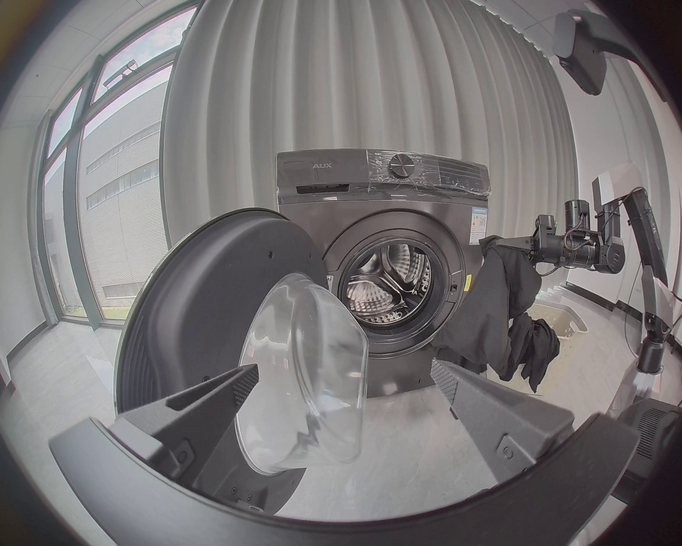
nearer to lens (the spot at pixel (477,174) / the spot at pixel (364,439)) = spot at pixel (477,174)
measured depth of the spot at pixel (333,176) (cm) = 38.6
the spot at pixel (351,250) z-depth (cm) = 45.9
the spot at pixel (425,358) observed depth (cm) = 58.8
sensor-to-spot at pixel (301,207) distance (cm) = 41.1
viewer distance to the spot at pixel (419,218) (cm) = 44.0
